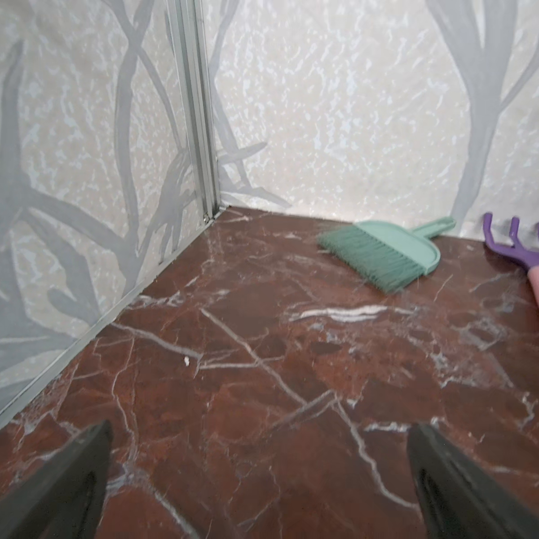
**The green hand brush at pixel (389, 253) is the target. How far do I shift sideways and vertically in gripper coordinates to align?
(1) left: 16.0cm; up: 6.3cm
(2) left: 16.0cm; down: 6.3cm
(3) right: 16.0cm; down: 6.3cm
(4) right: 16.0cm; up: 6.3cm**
(3)

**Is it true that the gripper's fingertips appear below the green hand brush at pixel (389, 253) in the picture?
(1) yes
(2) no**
(1)

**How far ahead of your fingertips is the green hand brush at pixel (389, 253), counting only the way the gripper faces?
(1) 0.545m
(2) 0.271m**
(2)

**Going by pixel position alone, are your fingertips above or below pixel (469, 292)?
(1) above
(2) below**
(2)

